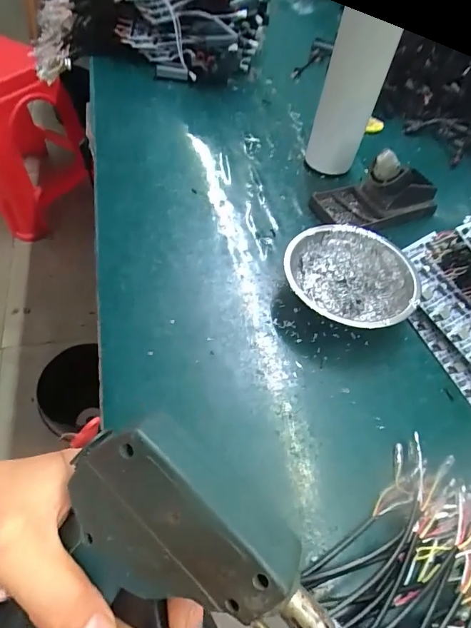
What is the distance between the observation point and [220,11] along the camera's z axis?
531 mm

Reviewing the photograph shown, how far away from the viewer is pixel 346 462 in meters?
0.316

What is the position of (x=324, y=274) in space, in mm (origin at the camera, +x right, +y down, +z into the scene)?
(92, -41, 417)

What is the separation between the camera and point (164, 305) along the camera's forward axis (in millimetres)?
381

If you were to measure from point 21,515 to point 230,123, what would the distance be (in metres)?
0.555

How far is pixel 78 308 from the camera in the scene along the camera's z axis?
1178 millimetres

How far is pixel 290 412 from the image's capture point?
33.5 centimetres

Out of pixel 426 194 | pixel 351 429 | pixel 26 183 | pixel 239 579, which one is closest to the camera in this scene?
pixel 239 579

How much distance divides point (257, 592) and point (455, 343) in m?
0.309

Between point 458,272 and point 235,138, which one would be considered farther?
point 235,138

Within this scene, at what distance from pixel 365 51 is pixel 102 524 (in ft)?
1.580

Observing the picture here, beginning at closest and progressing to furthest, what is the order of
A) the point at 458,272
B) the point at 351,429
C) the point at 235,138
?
the point at 351,429, the point at 458,272, the point at 235,138

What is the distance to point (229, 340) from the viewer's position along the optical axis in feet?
1.212

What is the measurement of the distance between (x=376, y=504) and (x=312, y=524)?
0.051 meters

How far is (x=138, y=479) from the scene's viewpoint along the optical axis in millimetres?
146

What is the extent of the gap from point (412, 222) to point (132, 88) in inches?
19.45

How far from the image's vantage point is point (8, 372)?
1131 mm

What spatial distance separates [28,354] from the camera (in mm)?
1163

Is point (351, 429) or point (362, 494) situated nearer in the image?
point (362, 494)

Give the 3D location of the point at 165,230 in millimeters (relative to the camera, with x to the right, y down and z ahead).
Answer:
(-77, -93, 442)

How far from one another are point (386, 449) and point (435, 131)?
1.631 ft

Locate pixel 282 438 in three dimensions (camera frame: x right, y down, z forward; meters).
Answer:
(0.038, 0.101, 0.323)

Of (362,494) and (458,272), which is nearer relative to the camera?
(362,494)
